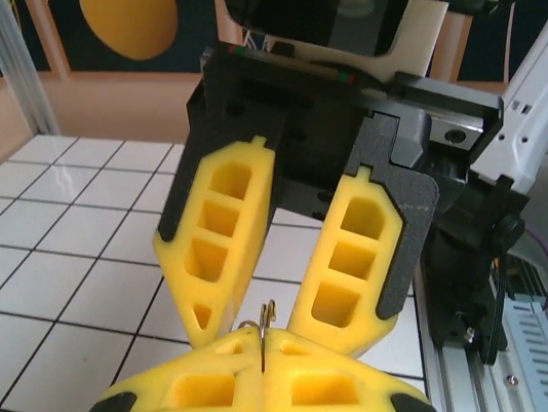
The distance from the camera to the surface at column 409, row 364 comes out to 41 cm.
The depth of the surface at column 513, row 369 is 40 cm.
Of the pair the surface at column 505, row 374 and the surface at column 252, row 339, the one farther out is the surface at column 505, row 374.
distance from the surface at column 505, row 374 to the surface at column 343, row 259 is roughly 38 cm
